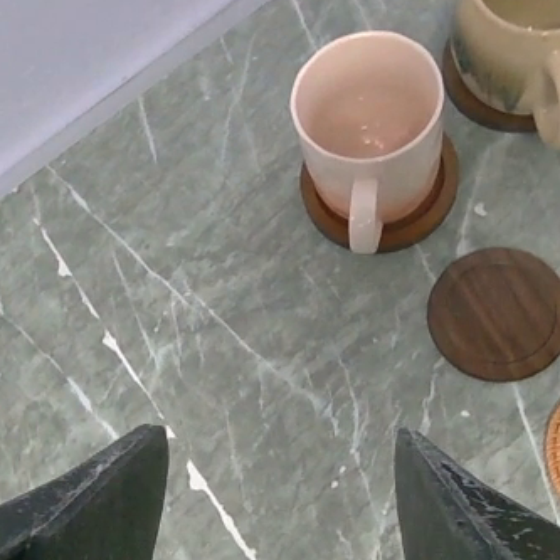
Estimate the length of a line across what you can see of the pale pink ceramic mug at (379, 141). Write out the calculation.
Actual span ≈ 11.1 cm
Endpoints: (348, 35), (401, 216)
Span in the image = √((401 − 348)² + (216 − 35)²) = 189 px
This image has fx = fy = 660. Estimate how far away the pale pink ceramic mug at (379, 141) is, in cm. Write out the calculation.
Depth = focal length × actual span ÷ span in the image = 660 × 11.1 ÷ 189 = 38.8 cm
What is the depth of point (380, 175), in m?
0.38
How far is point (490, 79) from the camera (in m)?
0.40
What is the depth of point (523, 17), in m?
0.44
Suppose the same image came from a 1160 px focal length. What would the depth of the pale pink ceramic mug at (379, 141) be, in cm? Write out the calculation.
Depth = focal length × actual span ÷ span in the image = 1160 × 11.1 ÷ 189 = 68.1 cm
